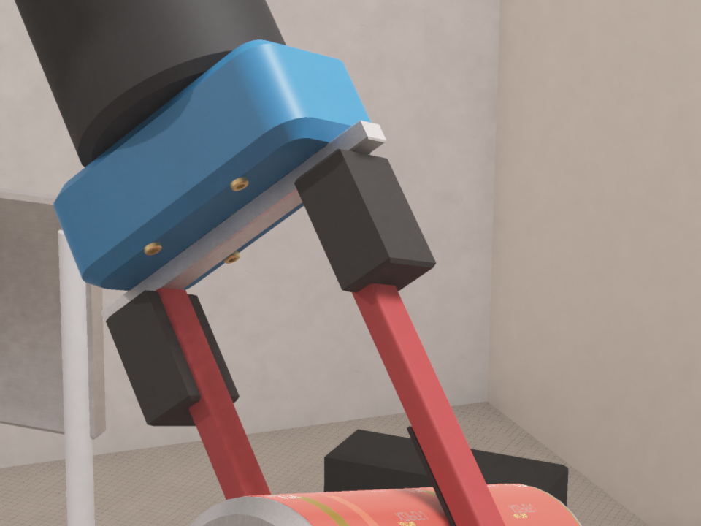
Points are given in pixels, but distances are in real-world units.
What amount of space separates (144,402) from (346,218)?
0.083m

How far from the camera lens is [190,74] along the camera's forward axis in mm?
551

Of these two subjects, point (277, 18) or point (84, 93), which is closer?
point (84, 93)

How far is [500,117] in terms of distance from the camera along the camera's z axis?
145.91 inches

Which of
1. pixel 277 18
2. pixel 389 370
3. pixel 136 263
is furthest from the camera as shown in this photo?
pixel 277 18

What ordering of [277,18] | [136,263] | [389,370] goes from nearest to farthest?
[389,370]
[136,263]
[277,18]

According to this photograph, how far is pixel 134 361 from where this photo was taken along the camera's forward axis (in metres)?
0.571

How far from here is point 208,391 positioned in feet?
1.856

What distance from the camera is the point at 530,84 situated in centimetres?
358.1

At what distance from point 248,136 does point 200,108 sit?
0.019m

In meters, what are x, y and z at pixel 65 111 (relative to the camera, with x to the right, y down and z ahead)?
(-0.080, -0.043, 0.572)

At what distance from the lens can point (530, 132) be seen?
3.600 metres

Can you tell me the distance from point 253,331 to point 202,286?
13.4cm

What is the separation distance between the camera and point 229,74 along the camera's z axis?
54.3 cm

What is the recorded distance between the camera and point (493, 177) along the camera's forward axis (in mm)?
3755

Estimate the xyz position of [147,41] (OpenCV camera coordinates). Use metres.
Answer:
(-0.055, -0.060, 0.552)

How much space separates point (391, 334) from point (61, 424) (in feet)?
5.184

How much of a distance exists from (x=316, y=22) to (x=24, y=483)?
94.3cm

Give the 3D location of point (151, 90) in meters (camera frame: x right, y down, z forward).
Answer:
(-0.054, -0.047, 0.551)

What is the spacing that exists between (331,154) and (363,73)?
307.5 cm

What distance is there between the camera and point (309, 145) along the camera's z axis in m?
0.544

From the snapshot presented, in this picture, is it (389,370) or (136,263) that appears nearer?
(389,370)
